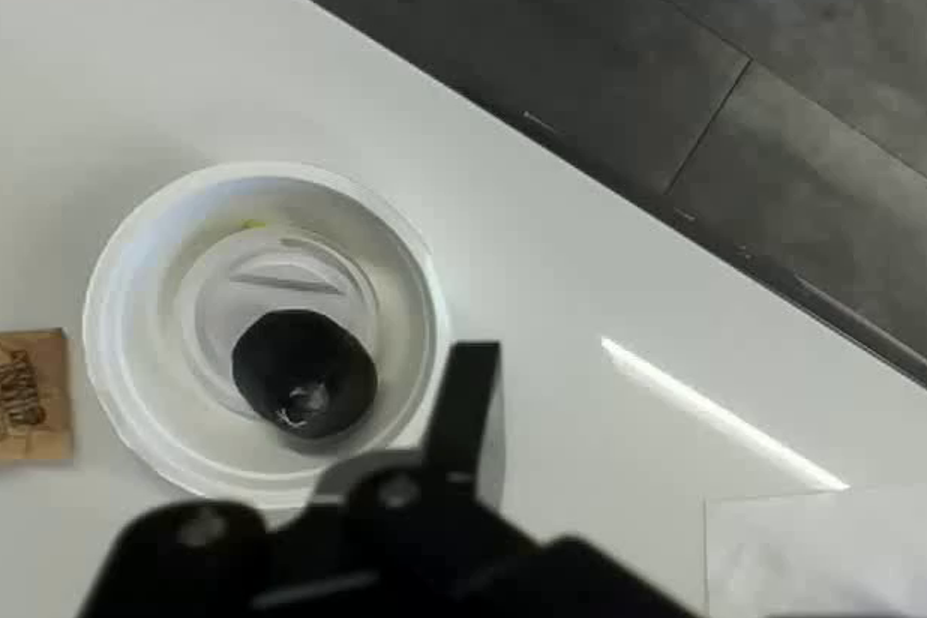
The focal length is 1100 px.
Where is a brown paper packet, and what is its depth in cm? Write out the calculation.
Pixel: (12, 363)
Endpoints: (9, 332), (14, 461)
Apparent size = √((14 - 9)² + (461 - 332)²) = 129 px
Actual size ≈ 6.0 cm
Distance from the camera = focal length · actual size / apparent size = 1100 · 6.0 / 129 = 51.2 cm
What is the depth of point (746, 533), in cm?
57.3
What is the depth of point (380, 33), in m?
1.351
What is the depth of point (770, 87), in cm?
141.8
